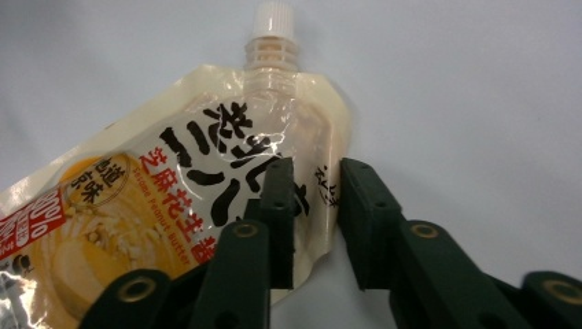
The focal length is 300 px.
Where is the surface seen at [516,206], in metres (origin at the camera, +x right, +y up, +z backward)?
(0.080, -0.015, -0.105)

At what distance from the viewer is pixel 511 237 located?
10.2cm

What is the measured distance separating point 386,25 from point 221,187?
0.102 m

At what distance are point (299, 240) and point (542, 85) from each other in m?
0.114

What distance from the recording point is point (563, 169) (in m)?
0.107

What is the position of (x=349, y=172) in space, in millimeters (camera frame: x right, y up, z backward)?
(17, -2, -84)

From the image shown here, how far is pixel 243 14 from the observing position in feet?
0.474

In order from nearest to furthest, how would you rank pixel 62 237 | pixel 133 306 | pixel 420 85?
pixel 133 306 → pixel 62 237 → pixel 420 85

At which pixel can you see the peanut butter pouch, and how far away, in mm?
(179, 206), 101 mm

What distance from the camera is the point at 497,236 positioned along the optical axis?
102 millimetres

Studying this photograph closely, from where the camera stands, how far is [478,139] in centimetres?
11.4

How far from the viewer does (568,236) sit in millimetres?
100

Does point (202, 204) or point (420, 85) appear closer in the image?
point (202, 204)

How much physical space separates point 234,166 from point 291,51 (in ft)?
0.169

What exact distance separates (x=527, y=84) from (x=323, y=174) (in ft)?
0.318

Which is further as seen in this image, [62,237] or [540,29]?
[540,29]

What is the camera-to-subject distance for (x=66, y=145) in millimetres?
131

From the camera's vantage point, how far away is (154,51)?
14.3 cm
